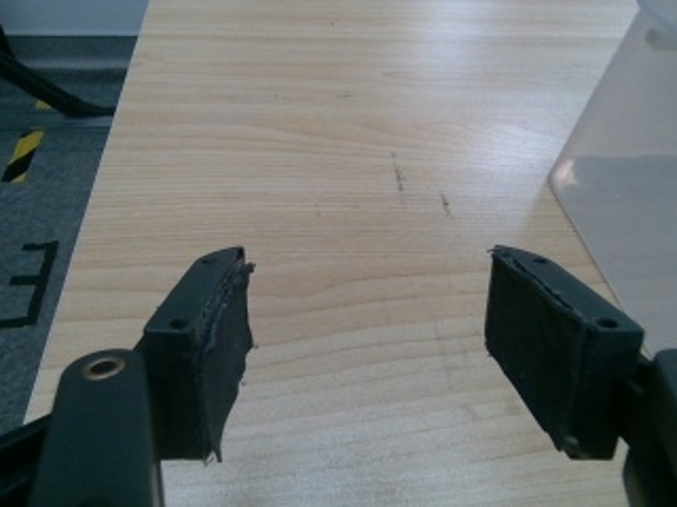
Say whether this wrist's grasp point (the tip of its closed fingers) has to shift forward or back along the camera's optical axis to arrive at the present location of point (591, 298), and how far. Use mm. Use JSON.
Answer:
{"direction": "back", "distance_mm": 34}

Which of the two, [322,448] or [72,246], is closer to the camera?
[322,448]

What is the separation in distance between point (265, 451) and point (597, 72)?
334 millimetres

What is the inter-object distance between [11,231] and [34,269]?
12.6 cm

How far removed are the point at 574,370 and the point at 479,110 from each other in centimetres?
24.0

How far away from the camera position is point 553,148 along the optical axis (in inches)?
10.50

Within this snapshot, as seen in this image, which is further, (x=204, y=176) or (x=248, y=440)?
(x=204, y=176)

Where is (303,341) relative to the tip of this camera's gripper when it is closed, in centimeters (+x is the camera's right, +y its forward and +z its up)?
(-1.8, 6.1, -2.6)

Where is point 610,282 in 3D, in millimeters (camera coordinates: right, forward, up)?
(120, 207, -13)

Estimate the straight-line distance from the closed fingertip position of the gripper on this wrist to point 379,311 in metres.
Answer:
0.076

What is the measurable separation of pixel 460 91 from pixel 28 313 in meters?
0.861

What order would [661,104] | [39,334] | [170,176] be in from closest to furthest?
1. [661,104]
2. [170,176]
3. [39,334]

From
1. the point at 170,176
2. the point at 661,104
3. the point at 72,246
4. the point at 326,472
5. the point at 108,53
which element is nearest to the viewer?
the point at 326,472

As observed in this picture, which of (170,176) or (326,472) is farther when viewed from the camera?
(170,176)

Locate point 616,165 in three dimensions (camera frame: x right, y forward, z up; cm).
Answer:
(12.0, 20.3, 3.8)

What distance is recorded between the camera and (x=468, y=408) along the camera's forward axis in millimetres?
165

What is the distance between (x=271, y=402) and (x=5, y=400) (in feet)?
2.589

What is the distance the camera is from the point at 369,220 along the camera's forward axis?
0.714ft

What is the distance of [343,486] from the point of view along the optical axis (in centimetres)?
14.4

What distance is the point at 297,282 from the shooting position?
192 mm

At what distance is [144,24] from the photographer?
0.313 m

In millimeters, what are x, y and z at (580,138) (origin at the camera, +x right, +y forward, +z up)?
(116, 225, 56)

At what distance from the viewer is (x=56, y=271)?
0.877 metres

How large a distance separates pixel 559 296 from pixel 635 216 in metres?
0.142

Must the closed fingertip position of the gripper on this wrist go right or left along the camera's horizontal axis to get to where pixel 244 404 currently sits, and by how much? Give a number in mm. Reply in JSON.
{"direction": "left", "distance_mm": 38}

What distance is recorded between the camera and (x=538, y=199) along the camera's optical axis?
0.238m

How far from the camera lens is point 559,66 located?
32.9cm
